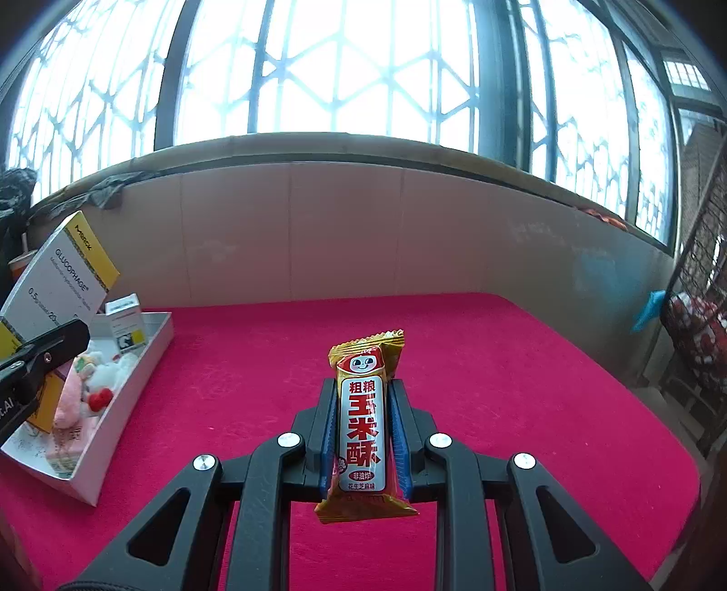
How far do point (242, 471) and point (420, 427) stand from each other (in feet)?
0.19

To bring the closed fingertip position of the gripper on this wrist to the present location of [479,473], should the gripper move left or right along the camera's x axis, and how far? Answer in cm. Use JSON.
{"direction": "right", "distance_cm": 3.1}

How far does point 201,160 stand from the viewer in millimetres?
385

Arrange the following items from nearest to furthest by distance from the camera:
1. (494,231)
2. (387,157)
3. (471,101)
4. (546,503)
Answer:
(546,503), (387,157), (494,231), (471,101)

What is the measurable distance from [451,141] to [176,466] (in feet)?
2.89

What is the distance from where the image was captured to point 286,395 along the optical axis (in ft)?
0.92

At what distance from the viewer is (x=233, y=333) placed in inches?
15.19

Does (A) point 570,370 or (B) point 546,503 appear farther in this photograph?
(A) point 570,370

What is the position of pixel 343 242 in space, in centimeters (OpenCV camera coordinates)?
(-2.8, -12.6, 47.9)

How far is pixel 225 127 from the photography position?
509mm

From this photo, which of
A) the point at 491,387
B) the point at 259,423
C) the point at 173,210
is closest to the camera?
the point at 259,423

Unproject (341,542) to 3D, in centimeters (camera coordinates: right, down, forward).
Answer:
(-1.2, 15.6, 14.3)

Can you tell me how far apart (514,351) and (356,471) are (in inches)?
14.46

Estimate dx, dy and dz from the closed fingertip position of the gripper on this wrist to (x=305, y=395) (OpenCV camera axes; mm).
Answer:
(-59, 50, 154)

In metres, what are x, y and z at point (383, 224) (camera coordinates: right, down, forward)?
(0.042, -0.159, 0.480)

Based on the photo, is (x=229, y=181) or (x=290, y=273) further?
(x=290, y=273)

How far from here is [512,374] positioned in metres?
0.32

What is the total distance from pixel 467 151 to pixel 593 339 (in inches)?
33.26

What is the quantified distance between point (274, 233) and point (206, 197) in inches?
5.56

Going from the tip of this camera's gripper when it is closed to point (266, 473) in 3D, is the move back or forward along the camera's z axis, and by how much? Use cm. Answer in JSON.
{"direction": "back", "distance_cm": 6.7}

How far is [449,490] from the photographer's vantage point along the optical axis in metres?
0.06

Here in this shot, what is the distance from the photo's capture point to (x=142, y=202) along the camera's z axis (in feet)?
1.18

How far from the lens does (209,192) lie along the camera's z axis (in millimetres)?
390

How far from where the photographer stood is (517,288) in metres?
0.60

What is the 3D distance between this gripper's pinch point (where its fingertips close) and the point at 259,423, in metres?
0.16

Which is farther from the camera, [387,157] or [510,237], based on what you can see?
[510,237]

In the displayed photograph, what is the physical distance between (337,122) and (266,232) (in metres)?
0.37
